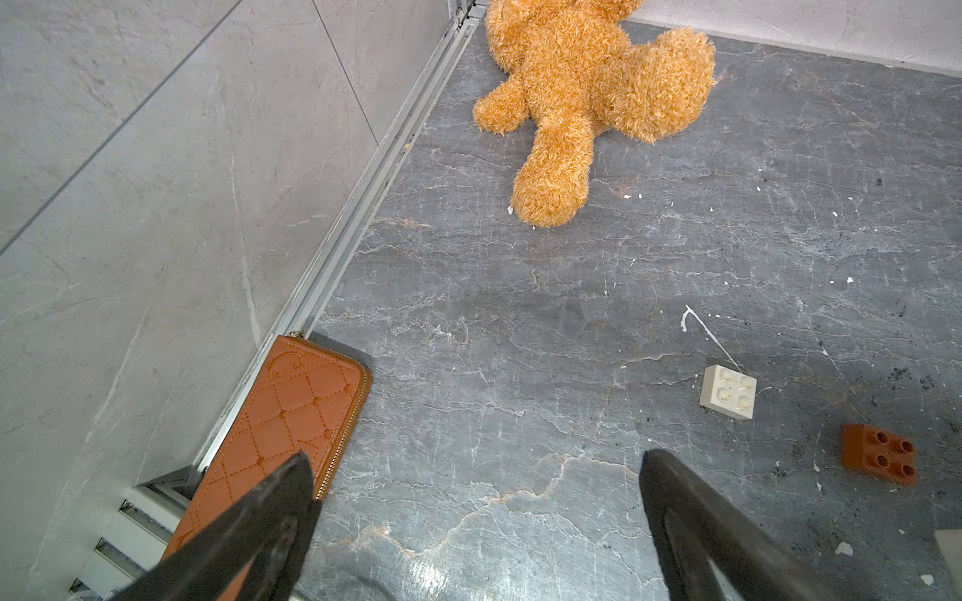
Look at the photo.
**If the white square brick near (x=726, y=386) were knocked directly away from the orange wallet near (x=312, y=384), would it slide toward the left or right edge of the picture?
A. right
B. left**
A

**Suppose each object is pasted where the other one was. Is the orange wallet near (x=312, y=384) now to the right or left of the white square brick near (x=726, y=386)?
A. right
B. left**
A

